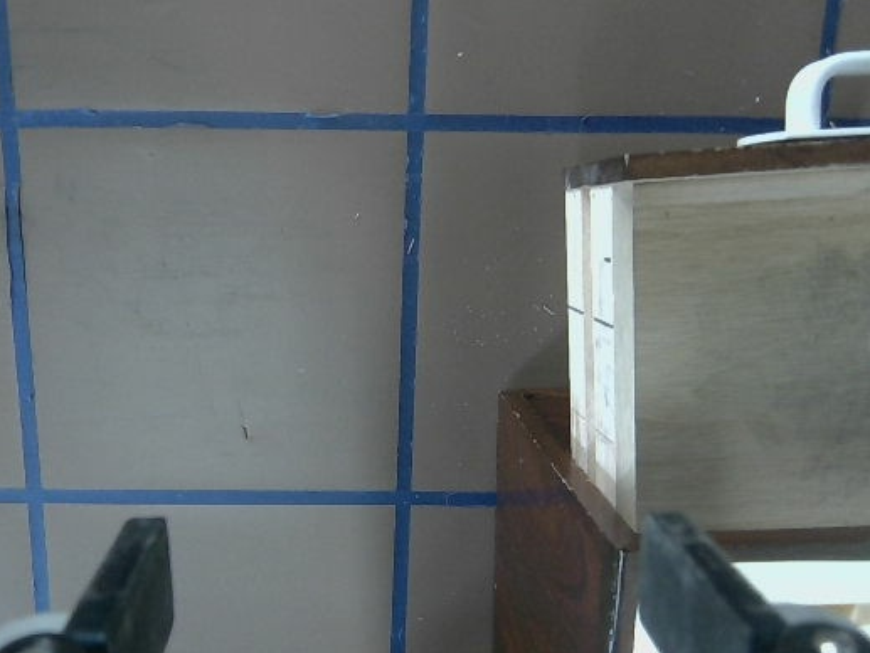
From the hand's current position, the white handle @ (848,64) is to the right.
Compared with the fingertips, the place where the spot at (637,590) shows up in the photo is lower.
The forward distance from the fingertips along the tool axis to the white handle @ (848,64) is 18.4 cm.
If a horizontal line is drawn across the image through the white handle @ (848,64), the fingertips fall below it.
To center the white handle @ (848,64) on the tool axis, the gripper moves 18.4 cm to the right and 11.1 cm up.
